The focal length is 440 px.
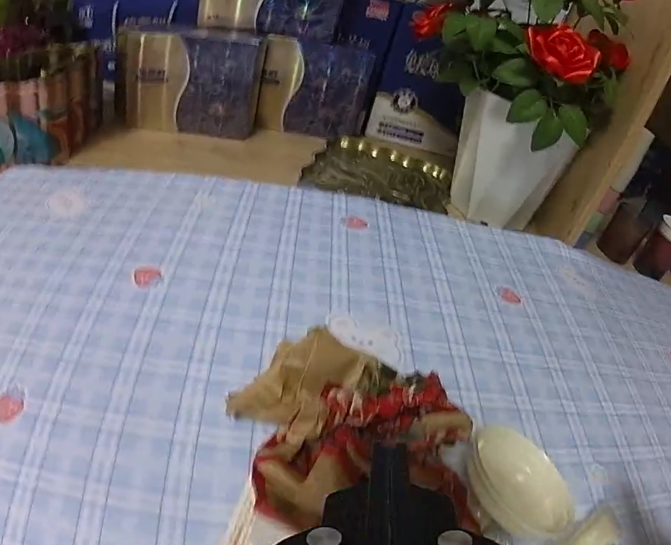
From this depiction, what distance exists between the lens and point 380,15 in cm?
60.5

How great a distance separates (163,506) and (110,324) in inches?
5.94

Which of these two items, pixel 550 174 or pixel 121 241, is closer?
pixel 121 241

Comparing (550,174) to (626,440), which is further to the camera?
(550,174)

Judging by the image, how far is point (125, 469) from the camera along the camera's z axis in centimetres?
22.0

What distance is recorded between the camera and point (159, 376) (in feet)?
0.91

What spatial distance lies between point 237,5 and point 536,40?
42.1 centimetres

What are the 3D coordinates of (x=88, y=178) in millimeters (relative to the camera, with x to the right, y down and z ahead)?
(-294, -121, 452)

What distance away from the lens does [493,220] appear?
1.868ft

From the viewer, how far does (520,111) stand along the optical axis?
1.326 ft

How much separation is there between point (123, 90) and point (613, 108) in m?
0.73

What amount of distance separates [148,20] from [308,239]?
0.54 meters

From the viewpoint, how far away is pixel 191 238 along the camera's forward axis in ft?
1.30

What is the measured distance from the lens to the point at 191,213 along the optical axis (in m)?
0.43

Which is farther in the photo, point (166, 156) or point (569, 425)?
point (166, 156)

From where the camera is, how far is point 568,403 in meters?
0.33

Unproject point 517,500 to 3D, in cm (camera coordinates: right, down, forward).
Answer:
(10.9, 13.6, 22.0)

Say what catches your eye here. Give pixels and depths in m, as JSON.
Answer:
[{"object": "cream lid", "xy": [520, 487], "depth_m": 0.231}]
